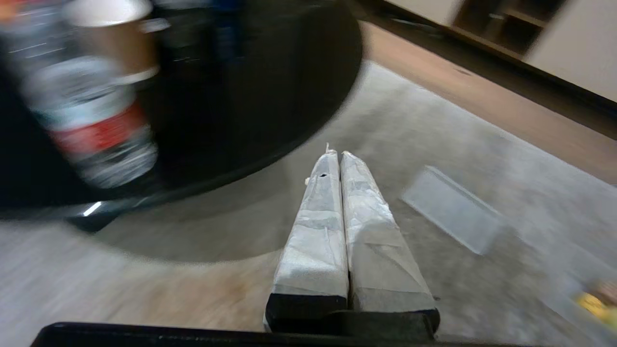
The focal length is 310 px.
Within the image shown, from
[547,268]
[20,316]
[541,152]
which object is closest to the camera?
[20,316]

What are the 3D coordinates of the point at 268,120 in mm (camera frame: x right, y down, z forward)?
(-56, -82, 441)

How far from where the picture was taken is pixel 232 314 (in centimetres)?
67.6

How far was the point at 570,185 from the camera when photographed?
3.453ft

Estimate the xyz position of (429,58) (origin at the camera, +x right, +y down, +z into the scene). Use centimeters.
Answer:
(56.7, -56.1, 145.0)

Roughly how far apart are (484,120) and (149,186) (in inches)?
49.06

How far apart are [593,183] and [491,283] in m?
0.64

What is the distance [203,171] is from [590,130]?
1579 mm

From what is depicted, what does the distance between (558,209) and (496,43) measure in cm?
79.6

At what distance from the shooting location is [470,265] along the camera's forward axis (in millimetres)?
821

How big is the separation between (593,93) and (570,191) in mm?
610

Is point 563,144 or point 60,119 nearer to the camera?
point 60,119

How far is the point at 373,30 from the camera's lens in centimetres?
154.4

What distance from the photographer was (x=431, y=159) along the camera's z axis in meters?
1.04

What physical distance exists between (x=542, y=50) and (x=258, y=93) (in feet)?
4.46

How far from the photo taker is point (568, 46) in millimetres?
1206

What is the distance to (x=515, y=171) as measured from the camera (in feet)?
3.47

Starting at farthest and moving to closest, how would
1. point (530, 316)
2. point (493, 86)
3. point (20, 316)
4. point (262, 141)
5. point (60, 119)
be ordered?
1. point (493, 86)
2. point (530, 316)
3. point (20, 316)
4. point (262, 141)
5. point (60, 119)

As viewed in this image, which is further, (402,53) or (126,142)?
(402,53)

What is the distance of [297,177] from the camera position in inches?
36.34

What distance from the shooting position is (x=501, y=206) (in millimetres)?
955

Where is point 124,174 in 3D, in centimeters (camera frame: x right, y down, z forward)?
(-19.9, -0.4, 33.6)

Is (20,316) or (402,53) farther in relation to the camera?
(402,53)
